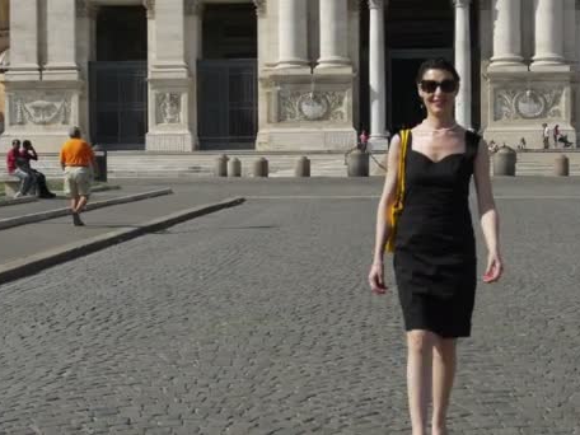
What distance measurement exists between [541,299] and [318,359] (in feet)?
11.7

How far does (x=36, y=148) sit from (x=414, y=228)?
47930 millimetres

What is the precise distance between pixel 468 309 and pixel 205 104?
1868 inches

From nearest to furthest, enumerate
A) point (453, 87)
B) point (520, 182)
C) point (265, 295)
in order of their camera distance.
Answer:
1. point (453, 87)
2. point (265, 295)
3. point (520, 182)

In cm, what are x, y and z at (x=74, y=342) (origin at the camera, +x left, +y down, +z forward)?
(149, 86, 874)

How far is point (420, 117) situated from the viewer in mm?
55945

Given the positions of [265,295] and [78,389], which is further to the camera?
[265,295]

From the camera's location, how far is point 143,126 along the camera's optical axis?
2080 inches

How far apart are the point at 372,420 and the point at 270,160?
40910 mm

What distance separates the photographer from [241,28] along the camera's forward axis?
5833cm

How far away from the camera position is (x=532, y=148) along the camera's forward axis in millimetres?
48979

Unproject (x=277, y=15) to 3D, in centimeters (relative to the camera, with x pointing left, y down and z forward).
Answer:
(50, -838, 5248)

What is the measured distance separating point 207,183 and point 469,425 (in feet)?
108

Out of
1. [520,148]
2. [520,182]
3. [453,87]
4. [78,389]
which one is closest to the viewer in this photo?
[453,87]

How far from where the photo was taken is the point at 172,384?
7219 millimetres

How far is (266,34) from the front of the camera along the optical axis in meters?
52.9

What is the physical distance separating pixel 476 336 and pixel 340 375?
5.88ft

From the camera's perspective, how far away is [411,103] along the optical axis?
56701 mm

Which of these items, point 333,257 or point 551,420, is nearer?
point 551,420

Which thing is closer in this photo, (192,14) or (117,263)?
(117,263)

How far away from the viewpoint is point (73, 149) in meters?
20.4

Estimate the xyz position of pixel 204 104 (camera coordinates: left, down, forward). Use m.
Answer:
(3.56, -4.66, 52.38)

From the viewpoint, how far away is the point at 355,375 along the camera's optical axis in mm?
7487
